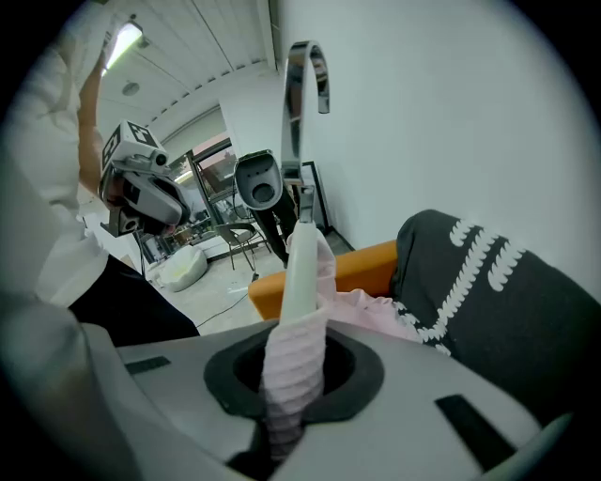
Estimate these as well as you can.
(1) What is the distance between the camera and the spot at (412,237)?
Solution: 0.389 m
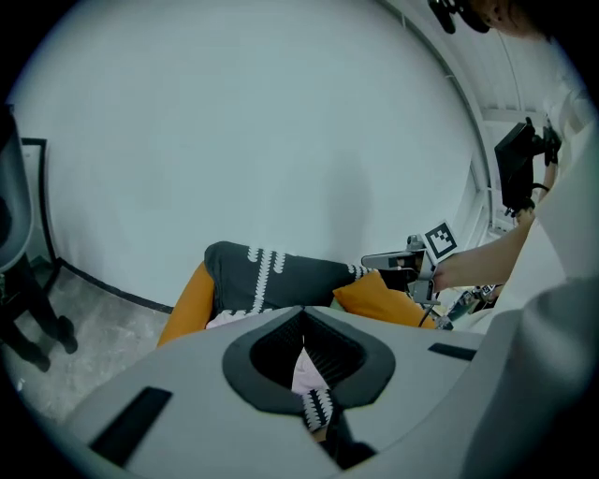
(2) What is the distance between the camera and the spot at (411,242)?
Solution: 0.259 m
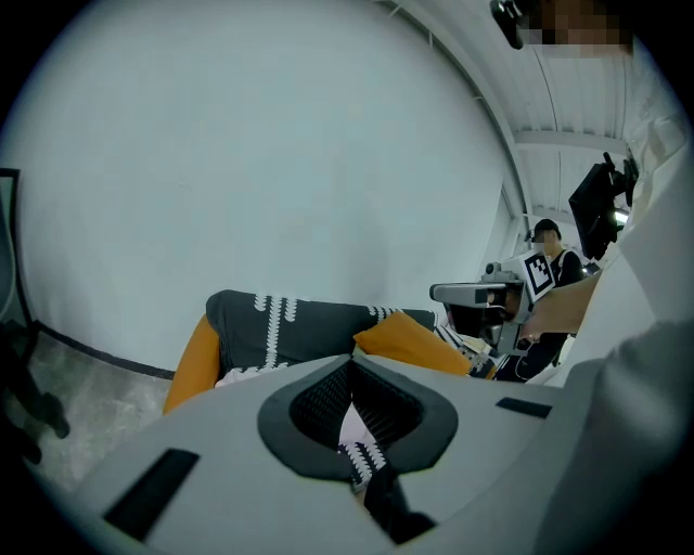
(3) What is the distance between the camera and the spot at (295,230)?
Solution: 0.661 m
